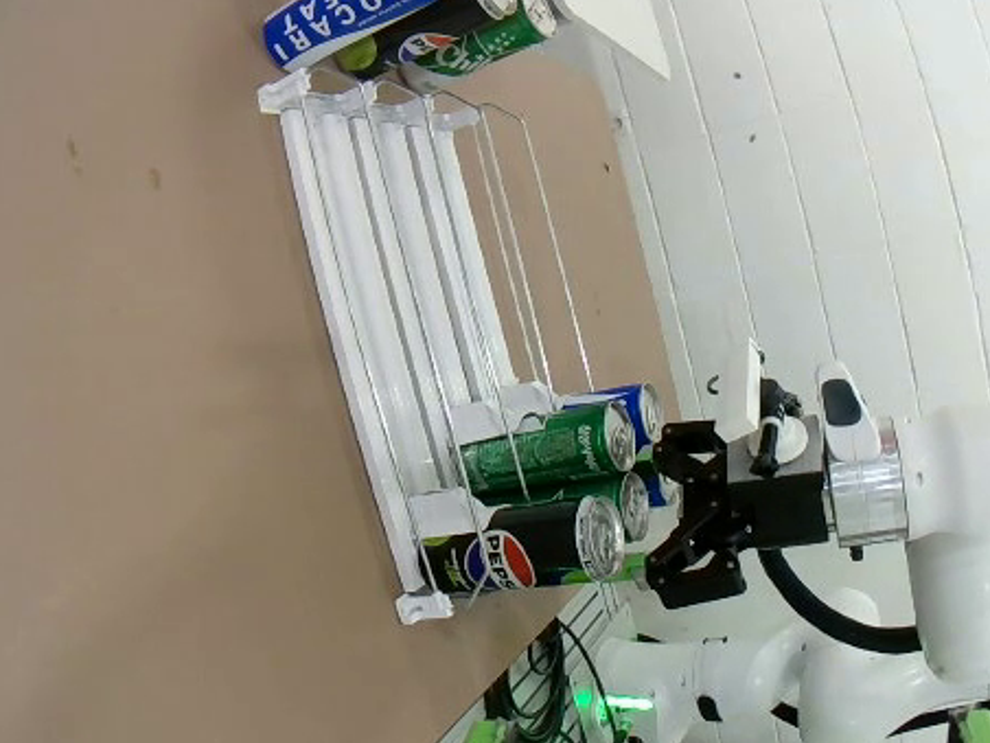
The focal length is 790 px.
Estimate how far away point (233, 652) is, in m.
0.392
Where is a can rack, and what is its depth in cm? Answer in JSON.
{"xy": [386, 196], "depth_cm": 55.3}
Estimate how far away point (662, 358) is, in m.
1.110
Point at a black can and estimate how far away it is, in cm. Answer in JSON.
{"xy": [553, 542], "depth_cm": 48.9}
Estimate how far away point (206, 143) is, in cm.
40.2
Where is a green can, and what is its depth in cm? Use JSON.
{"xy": [581, 443], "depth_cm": 54.3}
